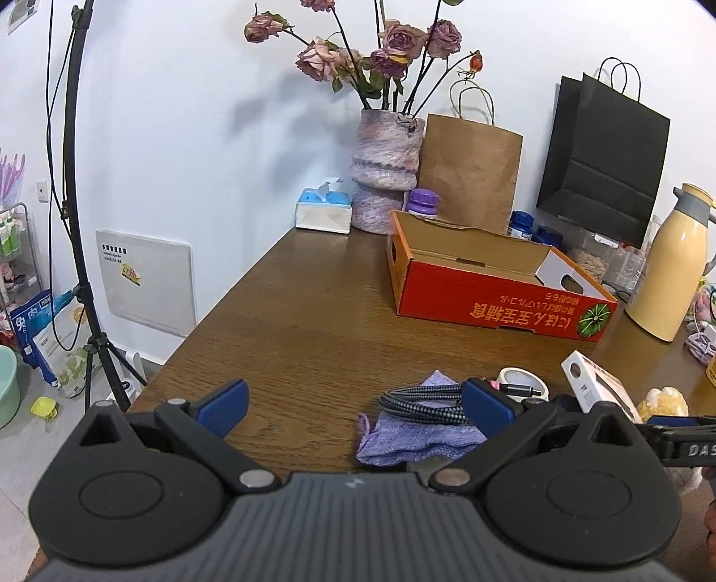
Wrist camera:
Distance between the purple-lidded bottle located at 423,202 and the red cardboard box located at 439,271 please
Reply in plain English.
In the real scene, the purple-lidded bottle located at 423,202 and the red cardboard box located at 439,271 are separated by 284 millimeters, point to point.
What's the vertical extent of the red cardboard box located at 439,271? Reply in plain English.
The red cardboard box located at 439,271 rises 72 millimeters from the table.
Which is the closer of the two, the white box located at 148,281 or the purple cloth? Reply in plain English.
Measured from the camera, the closer of the white box located at 148,281 and the purple cloth is the purple cloth.
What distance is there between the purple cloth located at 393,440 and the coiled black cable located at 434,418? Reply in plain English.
The straight-line distance between the purple cloth located at 393,440 and the coiled black cable located at 434,418 is 28 millimeters.
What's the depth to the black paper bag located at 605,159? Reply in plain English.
The estimated depth of the black paper bag located at 605,159 from the camera is 497 millimeters.
